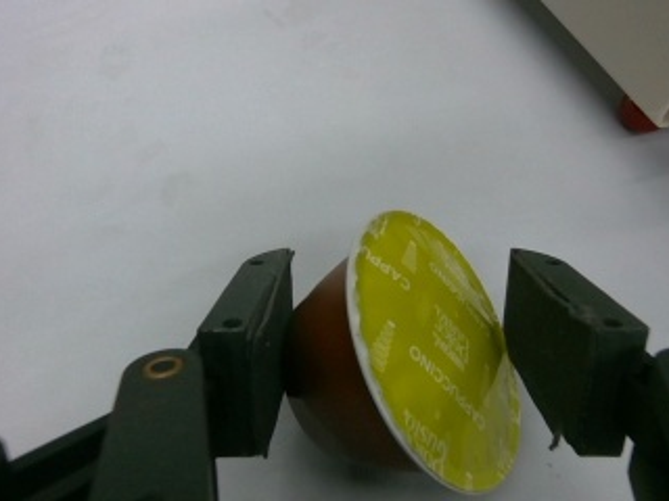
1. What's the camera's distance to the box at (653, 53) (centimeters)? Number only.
12.3
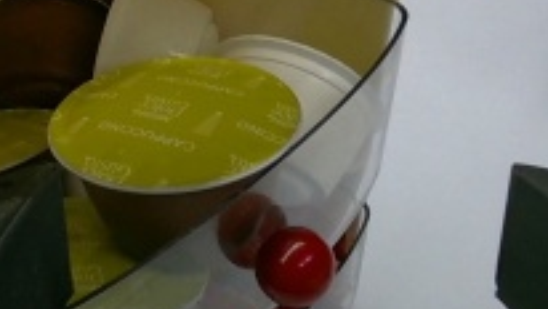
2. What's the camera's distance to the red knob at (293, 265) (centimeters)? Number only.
11.7
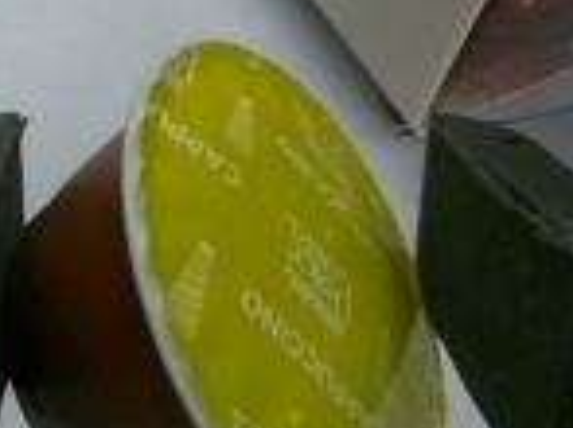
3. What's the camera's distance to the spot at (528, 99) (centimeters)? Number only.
21.0
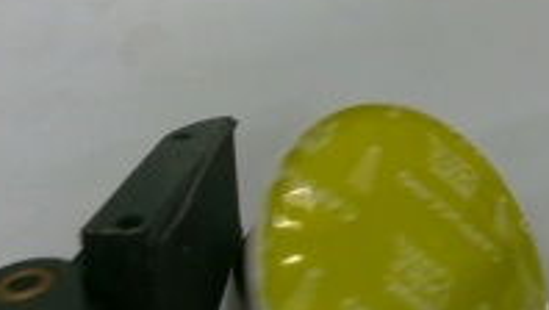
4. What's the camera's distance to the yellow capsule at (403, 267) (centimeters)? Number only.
7.9
